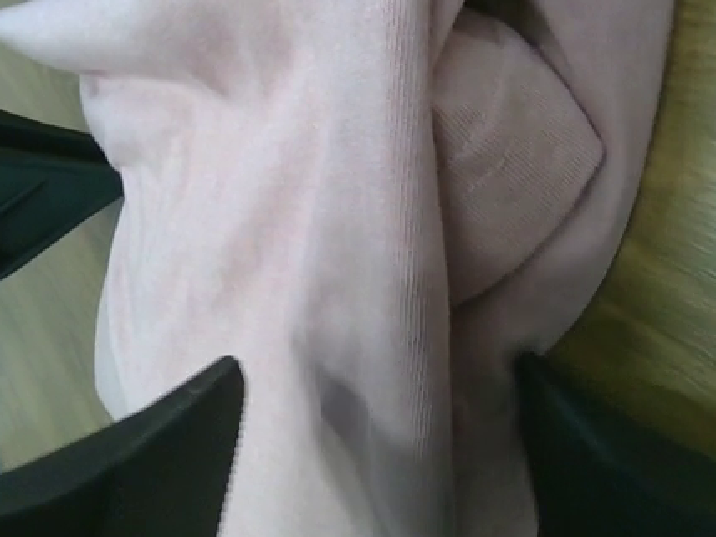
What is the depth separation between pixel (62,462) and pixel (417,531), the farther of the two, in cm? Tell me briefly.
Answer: Relative to the camera, pixel (417,531) is deeper than pixel (62,462) by 3.2 centimeters.
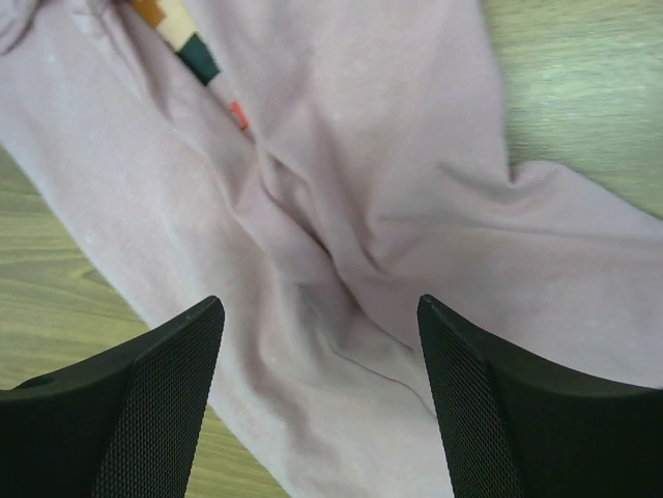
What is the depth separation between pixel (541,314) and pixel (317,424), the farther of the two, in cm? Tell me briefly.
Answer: Relative to the camera, pixel (317,424) is deeper than pixel (541,314) by 4.9 centimeters.
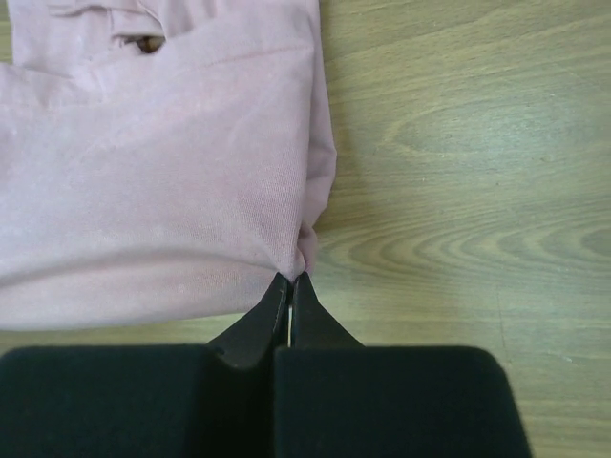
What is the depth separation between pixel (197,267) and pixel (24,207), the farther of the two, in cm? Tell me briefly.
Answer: Relative to the camera, pixel (24,207) is deeper than pixel (197,267) by 5.1 centimeters.
